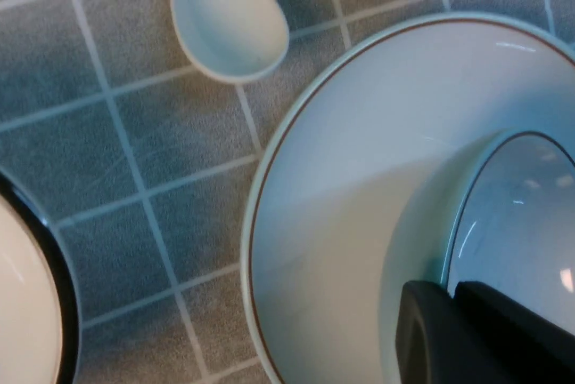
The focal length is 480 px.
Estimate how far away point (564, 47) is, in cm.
19.1
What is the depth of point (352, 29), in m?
0.190
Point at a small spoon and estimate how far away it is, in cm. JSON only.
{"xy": [233, 37], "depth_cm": 16.5}
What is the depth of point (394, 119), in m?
0.184
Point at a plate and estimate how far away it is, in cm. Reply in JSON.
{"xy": [350, 160], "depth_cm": 18.2}
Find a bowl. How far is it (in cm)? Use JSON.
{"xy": [526, 224], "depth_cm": 19.7}
